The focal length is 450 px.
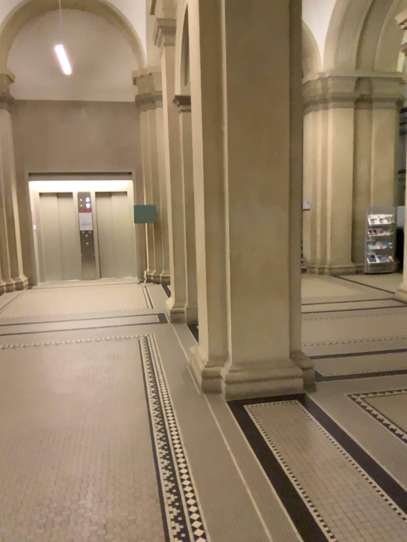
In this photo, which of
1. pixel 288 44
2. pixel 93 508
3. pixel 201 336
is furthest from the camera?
pixel 201 336

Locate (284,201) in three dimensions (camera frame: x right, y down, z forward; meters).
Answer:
(0.70, -0.55, 3.86)

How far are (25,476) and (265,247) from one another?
2462 millimetres

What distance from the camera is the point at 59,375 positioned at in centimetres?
449

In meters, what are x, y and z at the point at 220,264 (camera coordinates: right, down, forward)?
(0.16, 0.00, 3.94)

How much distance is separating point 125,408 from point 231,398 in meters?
0.90

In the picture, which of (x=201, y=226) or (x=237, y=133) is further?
(x=201, y=226)

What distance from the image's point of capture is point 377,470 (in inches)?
108

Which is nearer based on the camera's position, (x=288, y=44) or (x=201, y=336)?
(x=288, y=44)

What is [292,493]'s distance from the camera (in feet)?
8.36

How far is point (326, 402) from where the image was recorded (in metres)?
3.73

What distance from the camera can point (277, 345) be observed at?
13.2 ft

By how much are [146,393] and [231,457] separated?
1.26m

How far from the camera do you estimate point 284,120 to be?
375cm

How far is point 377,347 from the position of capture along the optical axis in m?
4.83

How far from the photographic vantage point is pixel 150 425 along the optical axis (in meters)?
3.40

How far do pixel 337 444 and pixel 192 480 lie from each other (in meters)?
1.05

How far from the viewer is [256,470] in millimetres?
2791

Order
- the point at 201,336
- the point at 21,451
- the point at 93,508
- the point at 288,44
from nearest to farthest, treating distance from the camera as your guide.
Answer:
the point at 93,508 → the point at 21,451 → the point at 288,44 → the point at 201,336

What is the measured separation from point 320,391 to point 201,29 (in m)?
3.31

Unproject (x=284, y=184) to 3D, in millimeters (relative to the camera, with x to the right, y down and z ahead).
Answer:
(700, -696, 3832)

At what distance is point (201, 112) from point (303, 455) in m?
2.85

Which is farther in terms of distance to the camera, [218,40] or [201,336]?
[201,336]
